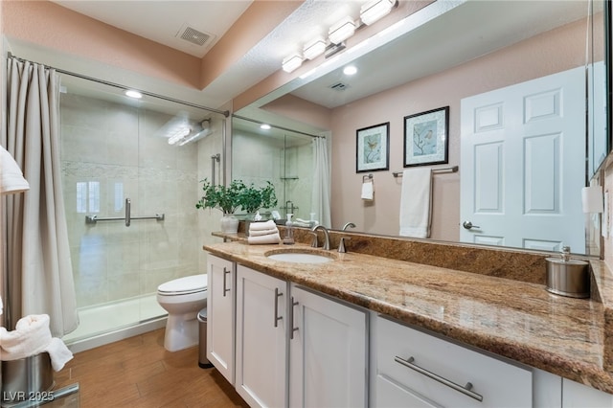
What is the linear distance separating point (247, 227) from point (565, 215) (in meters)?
2.03

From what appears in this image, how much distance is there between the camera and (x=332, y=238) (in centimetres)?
162

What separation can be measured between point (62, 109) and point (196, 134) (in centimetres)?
117

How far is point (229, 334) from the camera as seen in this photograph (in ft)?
4.79

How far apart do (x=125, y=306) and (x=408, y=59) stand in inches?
131

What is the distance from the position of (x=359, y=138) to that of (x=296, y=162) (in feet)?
2.07

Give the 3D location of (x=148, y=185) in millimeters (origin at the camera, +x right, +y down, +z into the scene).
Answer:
(-1797, -213, 2949)

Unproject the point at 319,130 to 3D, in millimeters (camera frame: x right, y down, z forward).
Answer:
(92, -520, 1835)

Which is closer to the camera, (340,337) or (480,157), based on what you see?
(340,337)

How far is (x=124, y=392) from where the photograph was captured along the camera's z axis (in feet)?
5.15

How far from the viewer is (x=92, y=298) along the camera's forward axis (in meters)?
2.63

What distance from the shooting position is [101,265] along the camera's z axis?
107 inches

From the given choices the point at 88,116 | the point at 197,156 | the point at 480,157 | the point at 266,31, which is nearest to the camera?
the point at 480,157

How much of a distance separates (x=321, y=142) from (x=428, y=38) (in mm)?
838

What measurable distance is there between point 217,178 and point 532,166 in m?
2.54

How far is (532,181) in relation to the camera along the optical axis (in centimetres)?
100

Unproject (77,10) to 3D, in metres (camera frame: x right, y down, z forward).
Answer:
(-1.54, -1.31, 1.74)

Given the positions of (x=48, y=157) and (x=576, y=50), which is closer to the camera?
(x=576, y=50)

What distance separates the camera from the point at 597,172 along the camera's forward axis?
792mm

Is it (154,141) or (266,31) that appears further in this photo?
(154,141)

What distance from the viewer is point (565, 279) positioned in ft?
2.54

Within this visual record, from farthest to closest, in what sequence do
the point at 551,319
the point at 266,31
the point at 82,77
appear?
the point at 82,77 → the point at 266,31 → the point at 551,319

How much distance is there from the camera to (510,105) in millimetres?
1044
